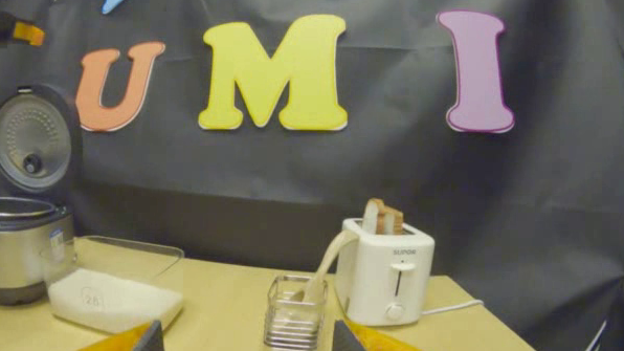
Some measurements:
What's the distance from my viewpoint to the surface at (301, 335)? -> 38.0 centimeters
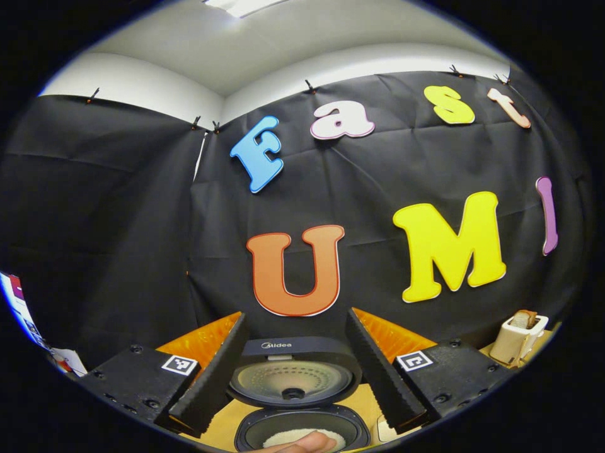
What's the distance from my viewpoint to the surface at (237, 153)? -> 74.6 centimeters
